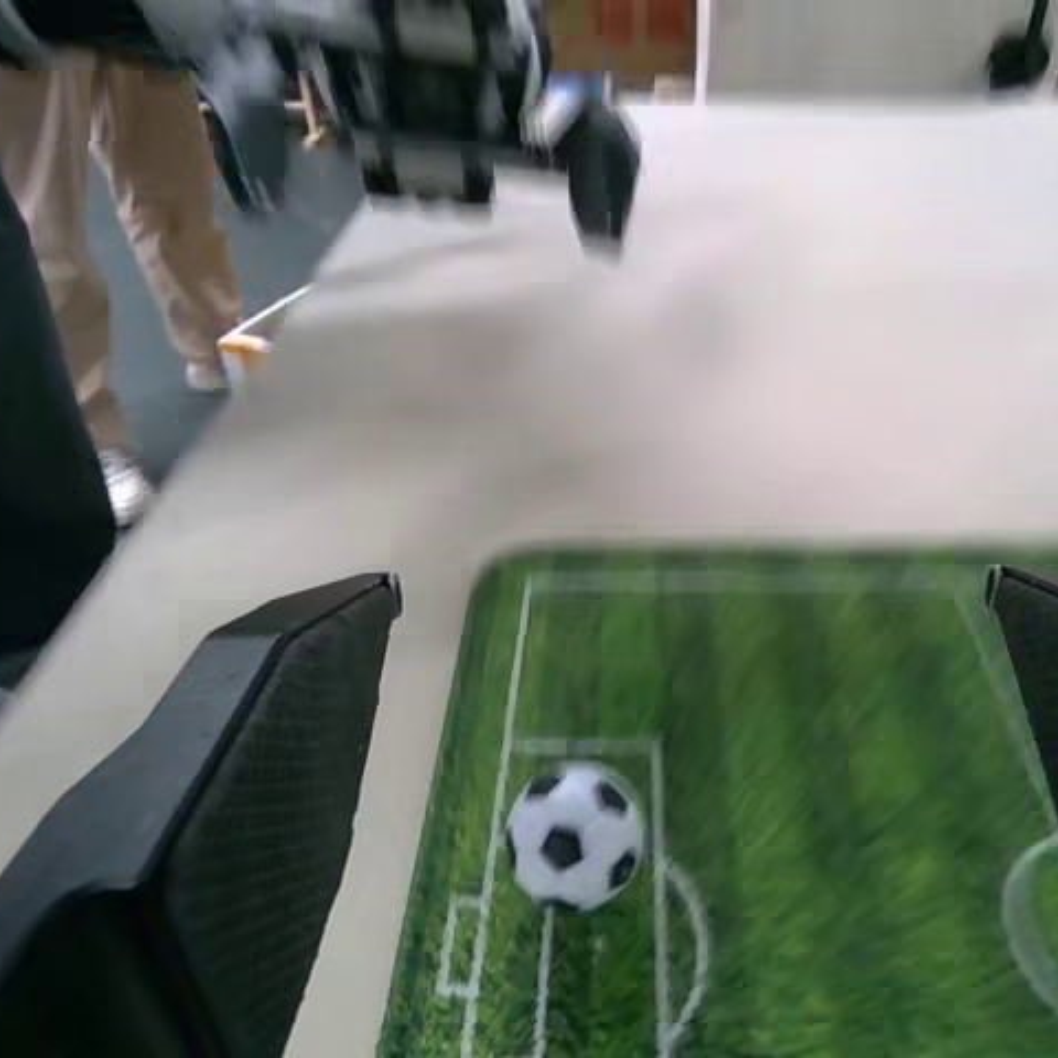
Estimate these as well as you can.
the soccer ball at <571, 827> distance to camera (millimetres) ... 160
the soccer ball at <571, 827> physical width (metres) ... 0.025
